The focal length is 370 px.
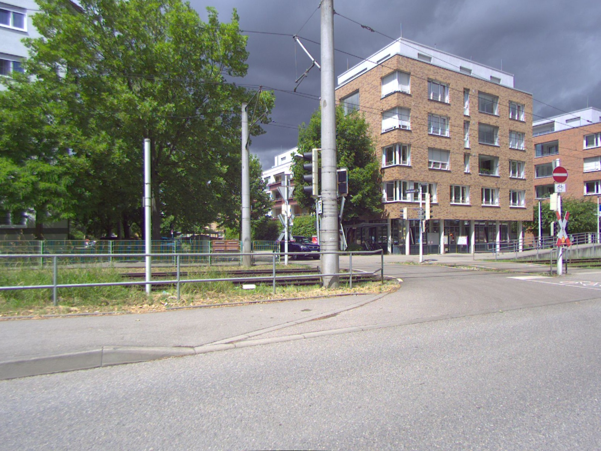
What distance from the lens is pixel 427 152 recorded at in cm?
3123

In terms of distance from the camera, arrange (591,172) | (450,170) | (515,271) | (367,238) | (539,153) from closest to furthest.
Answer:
(515,271) → (367,238) → (450,170) → (591,172) → (539,153)

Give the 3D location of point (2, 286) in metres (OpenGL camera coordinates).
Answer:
(-4.77, -0.95, -5.81)

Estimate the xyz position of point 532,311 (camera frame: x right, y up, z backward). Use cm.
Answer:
(433, -154, -699)

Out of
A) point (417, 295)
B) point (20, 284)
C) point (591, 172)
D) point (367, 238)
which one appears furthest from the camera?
point (591, 172)

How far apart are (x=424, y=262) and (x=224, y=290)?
1212 cm

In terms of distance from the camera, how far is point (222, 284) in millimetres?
8258

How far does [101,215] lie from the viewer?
62.4 m

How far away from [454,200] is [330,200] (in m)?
27.2

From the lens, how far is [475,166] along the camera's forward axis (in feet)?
111

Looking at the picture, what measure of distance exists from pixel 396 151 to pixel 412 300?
929 inches

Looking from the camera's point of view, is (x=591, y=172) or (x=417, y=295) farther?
(x=591, y=172)

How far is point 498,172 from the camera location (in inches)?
1403

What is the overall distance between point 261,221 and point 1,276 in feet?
134

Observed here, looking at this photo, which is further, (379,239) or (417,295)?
(379,239)

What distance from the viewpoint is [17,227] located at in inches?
811

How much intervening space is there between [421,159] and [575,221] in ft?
73.3

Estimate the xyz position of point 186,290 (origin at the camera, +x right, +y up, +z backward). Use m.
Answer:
(-2.41, -1.32, -7.78)

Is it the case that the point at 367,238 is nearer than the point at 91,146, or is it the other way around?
the point at 91,146

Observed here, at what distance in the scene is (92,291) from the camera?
7180 millimetres

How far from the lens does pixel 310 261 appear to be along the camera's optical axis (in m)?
19.2

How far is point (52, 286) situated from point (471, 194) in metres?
33.9

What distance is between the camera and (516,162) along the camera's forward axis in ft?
125
